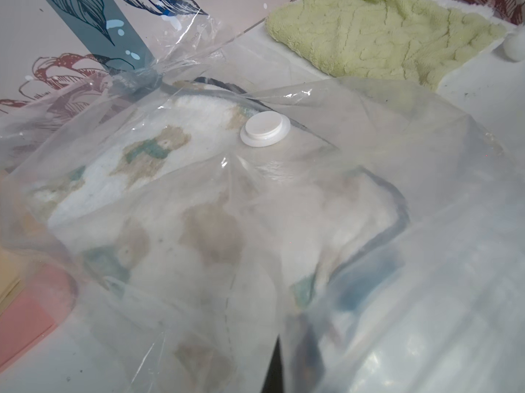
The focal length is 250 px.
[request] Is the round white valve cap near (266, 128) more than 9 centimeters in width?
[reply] no
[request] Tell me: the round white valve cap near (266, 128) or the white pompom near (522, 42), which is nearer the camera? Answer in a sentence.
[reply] The nearer to the camera, of the round white valve cap near (266, 128) and the white pompom near (522, 42), is the round white valve cap.
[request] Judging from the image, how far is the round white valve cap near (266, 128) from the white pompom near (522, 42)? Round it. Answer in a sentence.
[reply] distance from the round white valve cap near (266, 128) to the white pompom near (522, 42) is roughly 0.44 meters
